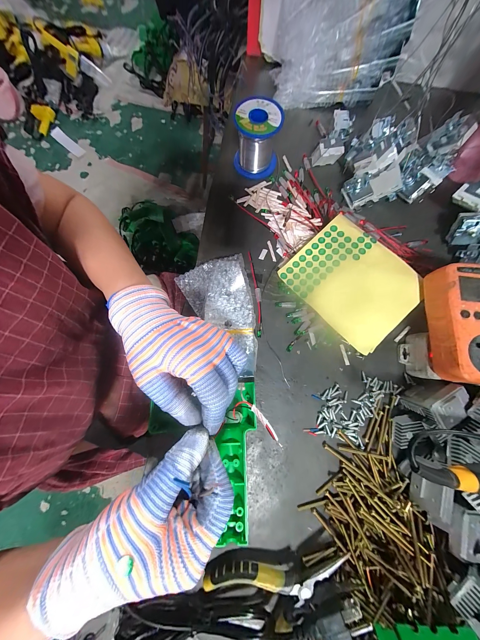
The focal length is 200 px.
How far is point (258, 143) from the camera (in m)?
0.262
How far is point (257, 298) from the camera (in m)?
0.274
